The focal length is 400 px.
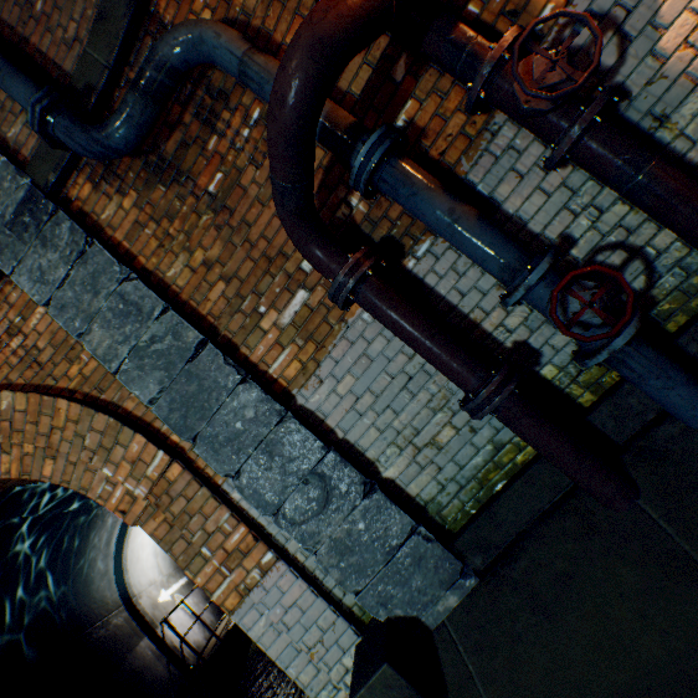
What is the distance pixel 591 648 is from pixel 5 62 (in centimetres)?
489

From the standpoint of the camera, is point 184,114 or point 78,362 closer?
point 184,114

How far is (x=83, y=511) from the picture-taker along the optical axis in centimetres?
764

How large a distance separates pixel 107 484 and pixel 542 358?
3.25 metres

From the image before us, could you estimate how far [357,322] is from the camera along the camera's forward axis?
108 inches

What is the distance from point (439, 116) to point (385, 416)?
188cm

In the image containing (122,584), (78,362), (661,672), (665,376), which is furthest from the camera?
(122,584)

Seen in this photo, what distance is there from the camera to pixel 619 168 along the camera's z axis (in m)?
1.91

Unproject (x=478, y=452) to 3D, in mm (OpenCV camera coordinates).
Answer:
(854, 688, 2626)

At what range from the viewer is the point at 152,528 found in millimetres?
2958

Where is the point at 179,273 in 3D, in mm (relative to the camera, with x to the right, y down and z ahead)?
(-1291, -567, 3006)

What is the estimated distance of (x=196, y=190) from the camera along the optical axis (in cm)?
293

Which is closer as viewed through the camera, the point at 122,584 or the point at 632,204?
the point at 632,204

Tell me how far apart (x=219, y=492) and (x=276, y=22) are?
3.18 m

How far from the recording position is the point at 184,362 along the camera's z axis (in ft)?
9.15

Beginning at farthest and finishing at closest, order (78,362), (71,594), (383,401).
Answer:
(71,594)
(78,362)
(383,401)

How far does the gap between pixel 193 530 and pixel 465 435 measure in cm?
204

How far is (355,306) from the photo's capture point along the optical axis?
2734 millimetres

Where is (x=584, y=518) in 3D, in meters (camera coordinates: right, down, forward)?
(1.30, 0.94, 2.21)

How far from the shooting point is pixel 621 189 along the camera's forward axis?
6.44 feet

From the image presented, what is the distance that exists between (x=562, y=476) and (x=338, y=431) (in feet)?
4.70

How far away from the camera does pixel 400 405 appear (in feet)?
8.92

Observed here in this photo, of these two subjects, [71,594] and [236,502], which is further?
[71,594]
